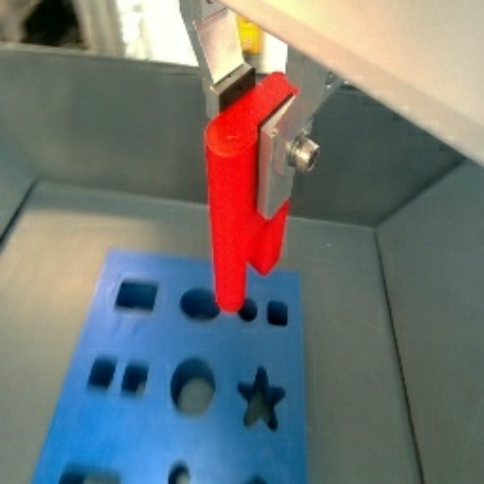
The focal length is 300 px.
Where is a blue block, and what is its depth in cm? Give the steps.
Pixel: (127, 413)
Edges: (70, 366), (303, 366)
Apparent span = 303 − 70 = 233 px
Physical span ≈ 22.7 cm
Distance = focal length × physical span ÷ apparent span = 300 × 22.7 ÷ 233 = 29.2 cm
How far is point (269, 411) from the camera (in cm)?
31.6
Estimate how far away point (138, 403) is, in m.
0.270
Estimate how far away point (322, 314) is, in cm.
37.6
